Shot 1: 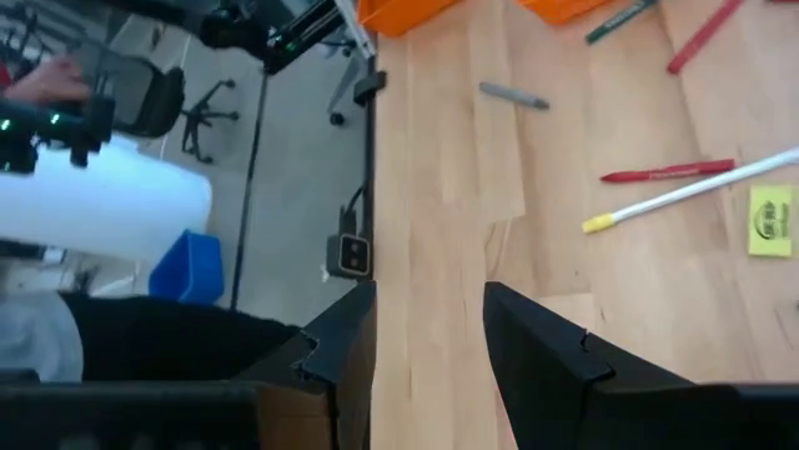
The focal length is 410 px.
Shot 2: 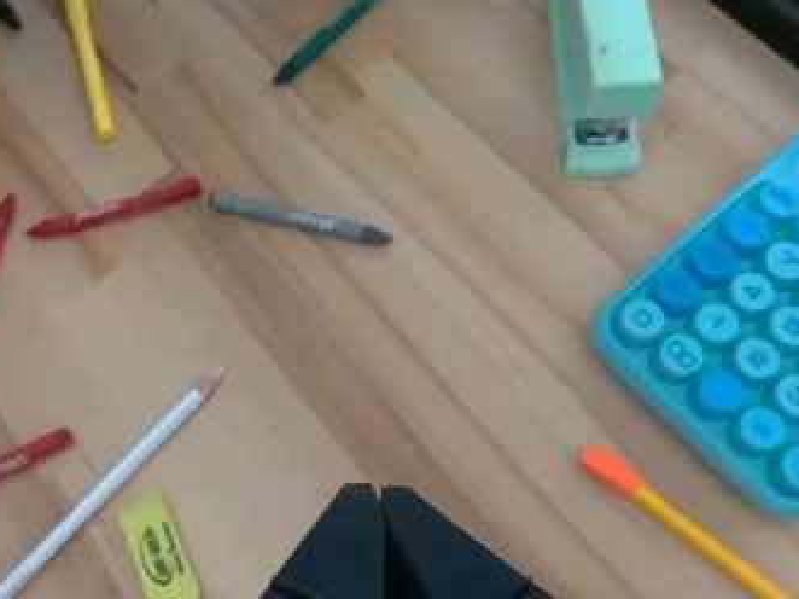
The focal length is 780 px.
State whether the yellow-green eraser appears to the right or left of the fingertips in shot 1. right
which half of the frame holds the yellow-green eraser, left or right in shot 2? left
